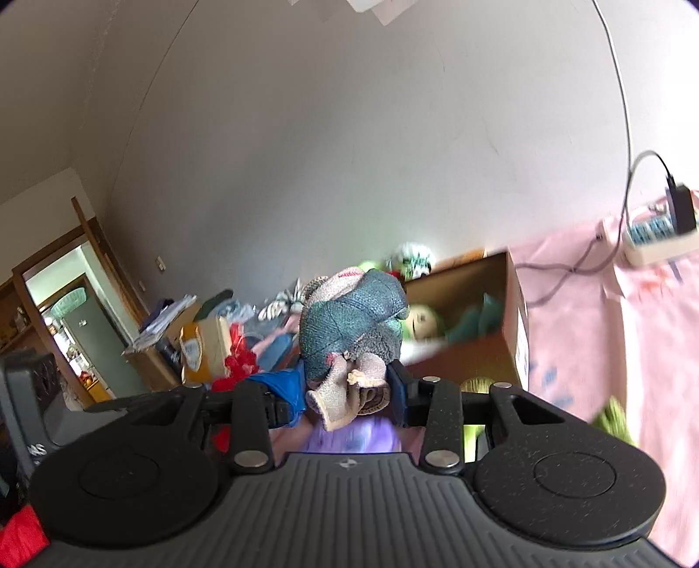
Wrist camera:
hey which is further back, the spot at pixel column 274, row 311 or the spot at pixel column 280, row 153
Return JSON. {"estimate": "spot at pixel column 274, row 311"}
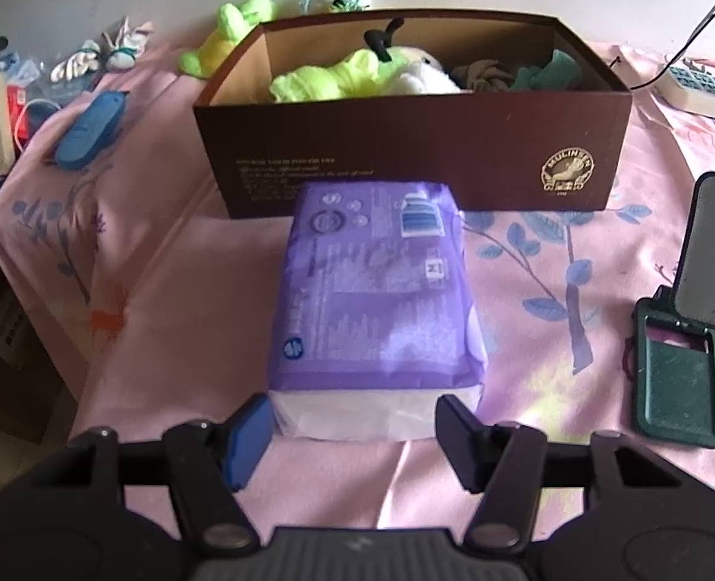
hey which is further back, the spot at pixel column 238, row 30 or the spot at pixel column 269, row 77
Return JSON. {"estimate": "spot at pixel column 238, row 30"}
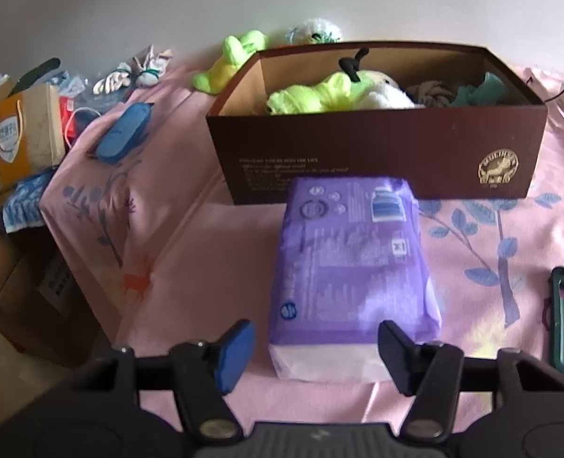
hey which is further back, the spot at pixel column 508, row 77 or the spot at pixel column 175, row 39
Return JSON. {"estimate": "spot at pixel column 175, row 39"}
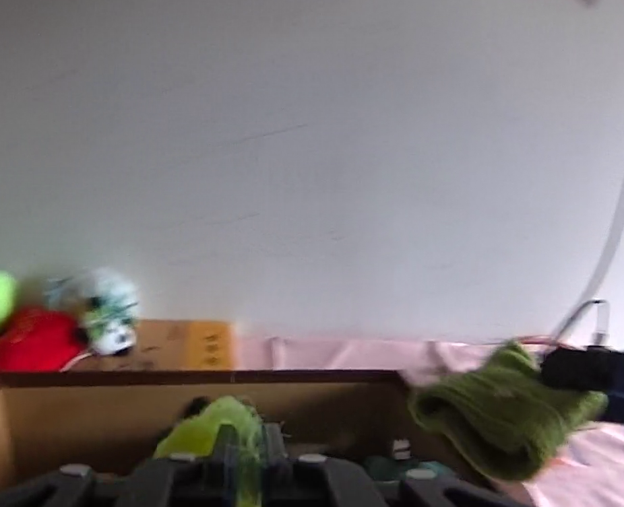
hey which is further back, the spot at pixel column 205, row 100 or the spot at pixel column 521, row 231
Return JSON. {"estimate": "spot at pixel column 521, row 231"}
